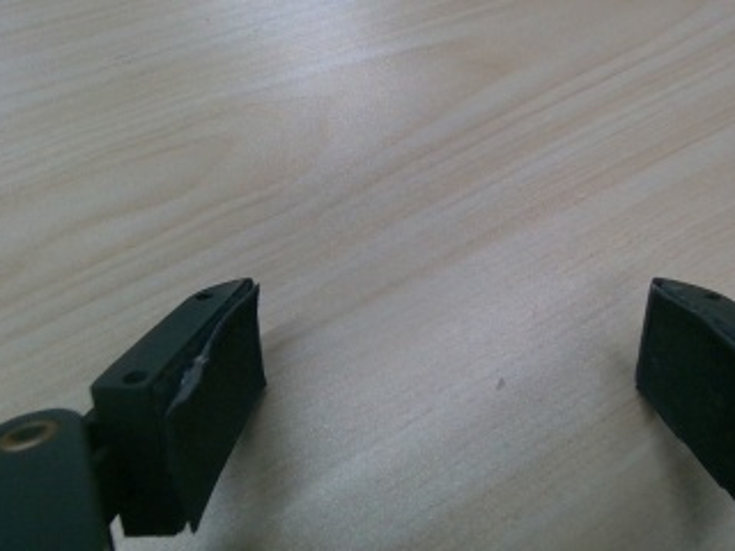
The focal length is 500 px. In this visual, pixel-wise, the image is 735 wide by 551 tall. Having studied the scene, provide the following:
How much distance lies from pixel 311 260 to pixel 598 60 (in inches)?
4.38

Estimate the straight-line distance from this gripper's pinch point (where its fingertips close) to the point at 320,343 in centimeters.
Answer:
3.0

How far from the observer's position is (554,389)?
10.9 cm

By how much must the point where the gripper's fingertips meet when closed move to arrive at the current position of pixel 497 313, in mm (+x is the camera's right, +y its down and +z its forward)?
(13, 1, 4)

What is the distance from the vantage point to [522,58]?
0.506ft

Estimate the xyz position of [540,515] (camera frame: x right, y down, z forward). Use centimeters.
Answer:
(3.5, 4.9, 9.9)

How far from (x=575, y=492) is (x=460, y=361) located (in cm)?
3.6

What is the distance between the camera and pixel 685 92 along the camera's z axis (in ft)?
0.47

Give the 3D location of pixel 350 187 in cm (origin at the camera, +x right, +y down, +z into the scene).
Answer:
(-0.4, -2.4, 13.5)

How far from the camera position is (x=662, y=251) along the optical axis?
122mm

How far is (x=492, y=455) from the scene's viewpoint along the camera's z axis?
10.4 cm

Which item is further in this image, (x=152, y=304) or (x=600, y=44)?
(x=600, y=44)

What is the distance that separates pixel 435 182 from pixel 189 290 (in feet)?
0.23

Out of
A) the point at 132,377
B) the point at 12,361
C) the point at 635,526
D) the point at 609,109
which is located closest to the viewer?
the point at 132,377

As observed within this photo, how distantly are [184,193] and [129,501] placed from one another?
89 millimetres

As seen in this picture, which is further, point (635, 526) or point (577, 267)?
point (577, 267)

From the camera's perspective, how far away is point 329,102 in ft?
0.49

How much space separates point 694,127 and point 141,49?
0.562ft

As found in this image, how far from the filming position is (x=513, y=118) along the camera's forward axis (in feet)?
0.47

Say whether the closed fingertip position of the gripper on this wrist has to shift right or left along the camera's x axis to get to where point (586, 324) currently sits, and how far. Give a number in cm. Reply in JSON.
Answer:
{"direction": "right", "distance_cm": 3.5}

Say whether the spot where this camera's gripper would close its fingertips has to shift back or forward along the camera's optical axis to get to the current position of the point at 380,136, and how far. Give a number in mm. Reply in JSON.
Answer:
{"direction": "forward", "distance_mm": 30}

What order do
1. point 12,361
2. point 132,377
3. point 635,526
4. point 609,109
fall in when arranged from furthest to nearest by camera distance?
point 609,109 > point 12,361 > point 635,526 > point 132,377

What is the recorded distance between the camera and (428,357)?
113 mm

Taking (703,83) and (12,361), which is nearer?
(12,361)

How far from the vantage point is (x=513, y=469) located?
0.10m

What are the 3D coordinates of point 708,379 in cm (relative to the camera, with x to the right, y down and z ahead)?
(5.0, 1.5, 7.0)

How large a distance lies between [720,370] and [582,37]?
13.0 centimetres
